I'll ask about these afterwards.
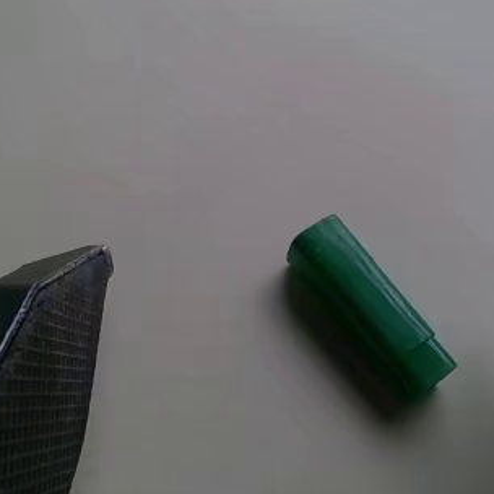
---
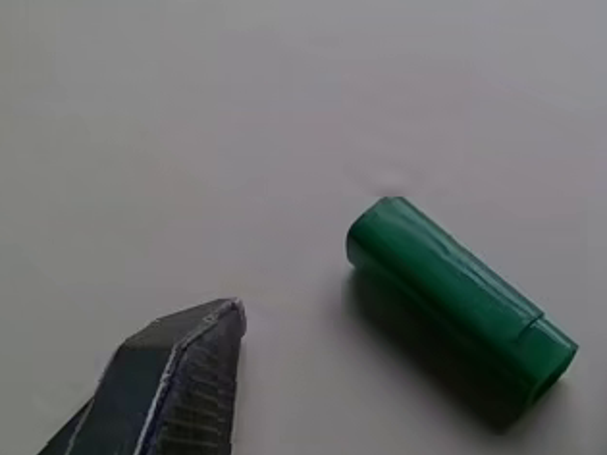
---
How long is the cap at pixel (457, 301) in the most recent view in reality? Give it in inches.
1.3 inches

